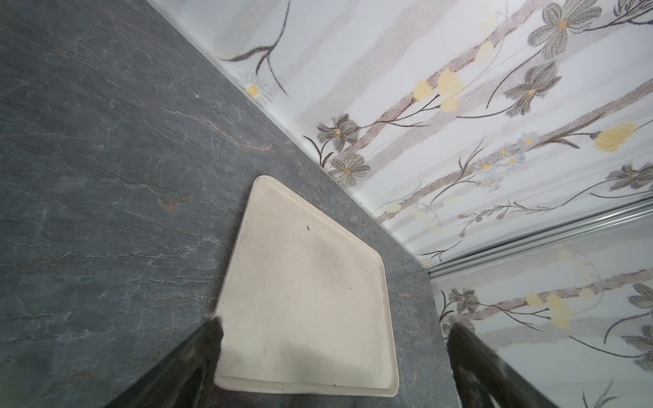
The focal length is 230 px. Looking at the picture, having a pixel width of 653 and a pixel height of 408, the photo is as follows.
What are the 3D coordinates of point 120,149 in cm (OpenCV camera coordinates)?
(-22.0, -5.1, 23.6)

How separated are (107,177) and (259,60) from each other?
1.067 ft

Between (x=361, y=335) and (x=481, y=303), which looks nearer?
(x=361, y=335)

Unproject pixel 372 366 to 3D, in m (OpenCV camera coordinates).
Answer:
(0.070, 0.271, 0.399)

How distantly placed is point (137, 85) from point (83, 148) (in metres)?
0.108

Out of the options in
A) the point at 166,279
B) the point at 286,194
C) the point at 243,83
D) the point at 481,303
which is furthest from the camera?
the point at 481,303

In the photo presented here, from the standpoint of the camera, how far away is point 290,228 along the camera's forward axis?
377mm

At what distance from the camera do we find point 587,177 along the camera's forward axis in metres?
0.616

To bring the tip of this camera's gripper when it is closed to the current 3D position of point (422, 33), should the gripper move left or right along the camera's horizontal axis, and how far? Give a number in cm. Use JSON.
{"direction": "right", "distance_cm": 16.0}

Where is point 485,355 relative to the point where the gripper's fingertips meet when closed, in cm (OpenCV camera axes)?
(4.8, -0.6, -2.5)

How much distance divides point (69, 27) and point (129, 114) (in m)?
0.100

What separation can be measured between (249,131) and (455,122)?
0.444 meters

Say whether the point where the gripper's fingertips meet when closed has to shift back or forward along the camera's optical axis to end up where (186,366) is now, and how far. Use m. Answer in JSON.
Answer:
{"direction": "back", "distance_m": 0.019}

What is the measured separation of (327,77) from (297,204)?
0.246 meters

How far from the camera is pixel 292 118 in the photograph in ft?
1.679

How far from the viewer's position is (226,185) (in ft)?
1.047

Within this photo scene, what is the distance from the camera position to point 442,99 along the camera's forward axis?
0.483 m

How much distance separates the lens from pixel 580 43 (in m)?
0.413

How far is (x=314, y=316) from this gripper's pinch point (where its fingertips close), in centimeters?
27.1

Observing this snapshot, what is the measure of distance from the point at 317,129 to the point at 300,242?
0.869 ft

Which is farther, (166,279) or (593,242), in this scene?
(593,242)

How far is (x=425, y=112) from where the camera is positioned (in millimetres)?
501

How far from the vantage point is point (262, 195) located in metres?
0.358

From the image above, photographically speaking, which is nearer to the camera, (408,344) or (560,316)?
(408,344)

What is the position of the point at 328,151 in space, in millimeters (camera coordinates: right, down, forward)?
(-9, -118, 567)

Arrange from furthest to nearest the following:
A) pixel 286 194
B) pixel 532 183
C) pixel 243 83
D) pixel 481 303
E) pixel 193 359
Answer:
pixel 481 303 > pixel 532 183 > pixel 243 83 > pixel 286 194 > pixel 193 359

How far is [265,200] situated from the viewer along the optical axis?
1.178 ft
